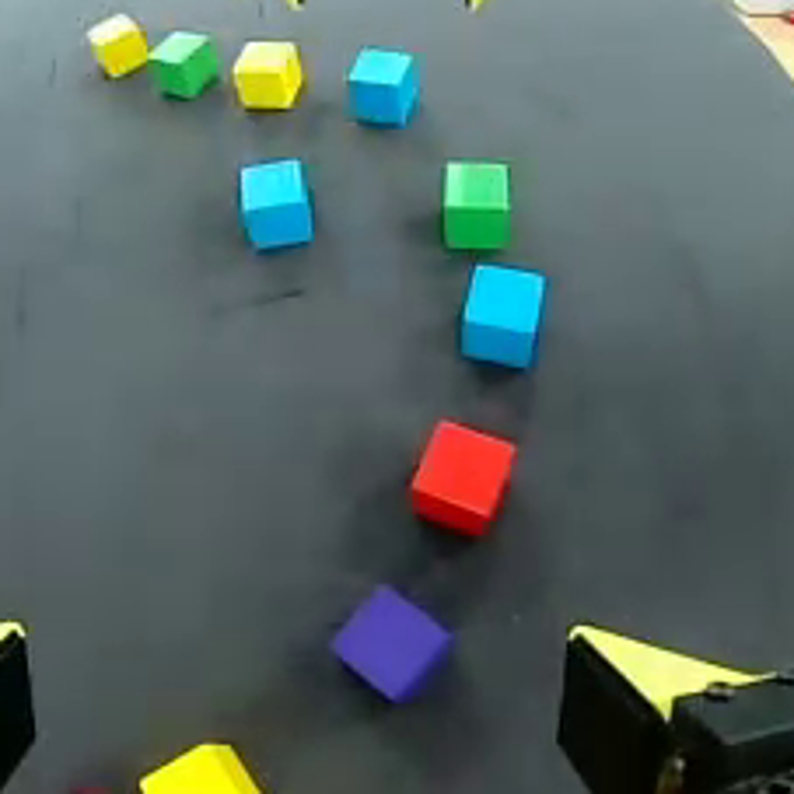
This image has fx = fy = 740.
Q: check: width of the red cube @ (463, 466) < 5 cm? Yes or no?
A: Yes.
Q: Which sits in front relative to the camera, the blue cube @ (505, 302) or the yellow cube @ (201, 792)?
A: The yellow cube.
